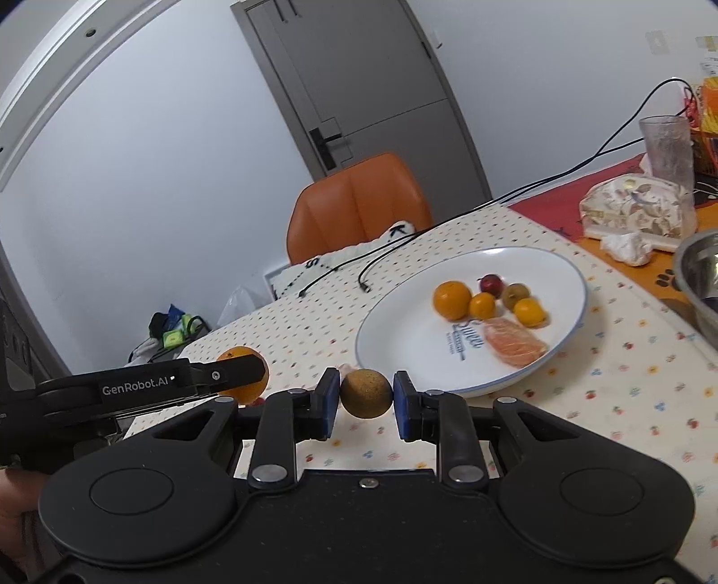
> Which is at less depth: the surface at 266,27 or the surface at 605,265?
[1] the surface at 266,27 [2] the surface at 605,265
[2]
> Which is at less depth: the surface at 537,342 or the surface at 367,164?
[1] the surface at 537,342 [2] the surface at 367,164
[1]
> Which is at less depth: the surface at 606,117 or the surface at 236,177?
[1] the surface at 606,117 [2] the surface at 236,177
[1]
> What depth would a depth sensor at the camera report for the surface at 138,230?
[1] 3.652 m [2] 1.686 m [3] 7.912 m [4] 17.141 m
[2]
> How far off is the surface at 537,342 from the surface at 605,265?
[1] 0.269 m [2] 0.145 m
[2]
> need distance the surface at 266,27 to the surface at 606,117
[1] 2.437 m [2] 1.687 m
[2]
